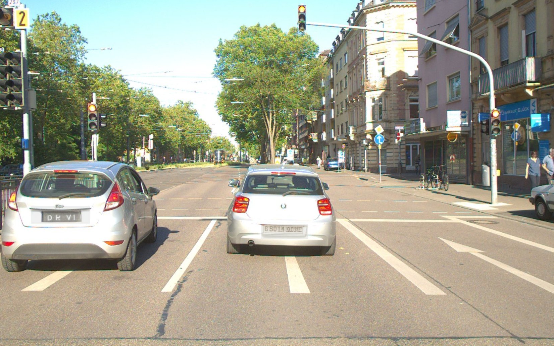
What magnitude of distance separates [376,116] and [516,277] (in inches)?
1822

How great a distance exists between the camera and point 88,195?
6881mm

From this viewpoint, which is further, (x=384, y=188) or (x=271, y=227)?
(x=384, y=188)

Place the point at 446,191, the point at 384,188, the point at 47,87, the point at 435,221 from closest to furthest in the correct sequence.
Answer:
the point at 435,221, the point at 446,191, the point at 384,188, the point at 47,87

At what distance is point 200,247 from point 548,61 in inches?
700

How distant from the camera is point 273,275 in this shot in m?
7.62

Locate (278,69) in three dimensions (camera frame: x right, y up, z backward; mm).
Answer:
(104, 12262, -66891)

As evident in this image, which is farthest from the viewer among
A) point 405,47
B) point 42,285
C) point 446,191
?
point 405,47

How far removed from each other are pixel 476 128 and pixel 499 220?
15.5 meters

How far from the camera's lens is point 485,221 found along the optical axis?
45.7 feet

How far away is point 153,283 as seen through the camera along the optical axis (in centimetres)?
672

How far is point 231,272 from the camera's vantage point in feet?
24.3

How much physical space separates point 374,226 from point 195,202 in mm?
7561

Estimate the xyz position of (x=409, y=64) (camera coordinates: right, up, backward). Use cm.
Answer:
(1283, 1001, -5239)

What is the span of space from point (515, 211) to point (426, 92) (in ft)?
71.6

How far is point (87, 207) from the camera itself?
284 inches

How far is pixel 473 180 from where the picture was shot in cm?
2866

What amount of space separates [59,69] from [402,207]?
5673 centimetres

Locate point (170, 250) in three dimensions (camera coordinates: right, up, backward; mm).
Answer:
(-1750, -1227, -8970)

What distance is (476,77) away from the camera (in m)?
28.3

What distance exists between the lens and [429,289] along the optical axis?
6.68m

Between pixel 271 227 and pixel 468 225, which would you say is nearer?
pixel 271 227
